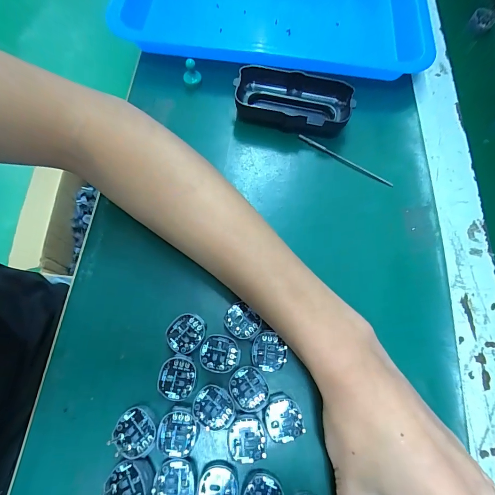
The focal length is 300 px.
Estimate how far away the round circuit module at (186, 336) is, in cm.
21.5
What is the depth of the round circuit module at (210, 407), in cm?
19.8
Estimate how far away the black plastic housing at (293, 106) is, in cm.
29.2
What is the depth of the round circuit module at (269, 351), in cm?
21.2
